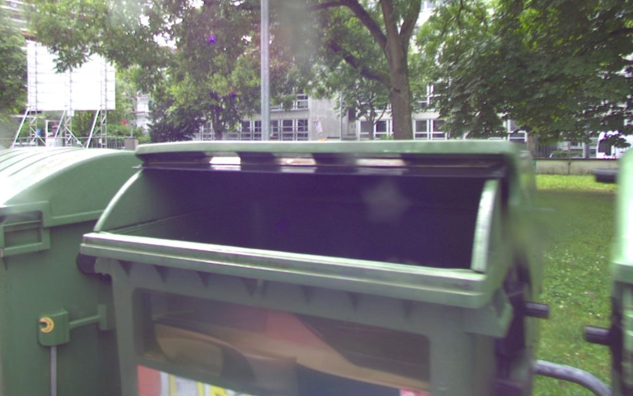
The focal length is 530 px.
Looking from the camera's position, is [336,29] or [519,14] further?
[519,14]

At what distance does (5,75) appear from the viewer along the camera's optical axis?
30617 mm

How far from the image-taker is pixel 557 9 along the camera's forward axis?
15.1 metres

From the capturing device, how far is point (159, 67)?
45.3ft

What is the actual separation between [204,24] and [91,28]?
2123 mm

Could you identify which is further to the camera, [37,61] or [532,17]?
[37,61]

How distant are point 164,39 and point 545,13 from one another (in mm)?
10725

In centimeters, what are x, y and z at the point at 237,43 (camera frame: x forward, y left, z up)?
(1367, 209, 395)

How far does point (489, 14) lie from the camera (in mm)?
18730

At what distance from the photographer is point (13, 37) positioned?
99.8ft

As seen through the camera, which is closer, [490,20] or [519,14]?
[519,14]

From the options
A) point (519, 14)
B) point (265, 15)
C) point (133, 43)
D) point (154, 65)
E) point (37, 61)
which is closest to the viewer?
point (265, 15)

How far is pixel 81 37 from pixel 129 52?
76.4 inches

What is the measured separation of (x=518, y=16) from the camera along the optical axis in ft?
50.5

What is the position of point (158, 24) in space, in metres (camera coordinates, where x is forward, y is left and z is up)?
(8.97, 2.80, 2.98)

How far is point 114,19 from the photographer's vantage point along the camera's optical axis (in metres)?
8.42

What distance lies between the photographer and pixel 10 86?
30526 mm

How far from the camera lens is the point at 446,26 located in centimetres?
1846

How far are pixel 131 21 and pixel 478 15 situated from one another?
13303mm

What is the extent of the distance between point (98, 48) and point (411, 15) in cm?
708

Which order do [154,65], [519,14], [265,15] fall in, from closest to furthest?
[265,15] < [154,65] < [519,14]

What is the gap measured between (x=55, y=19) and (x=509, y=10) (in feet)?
43.0

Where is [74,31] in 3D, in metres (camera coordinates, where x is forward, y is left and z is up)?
(8.53, 4.15, 2.76)
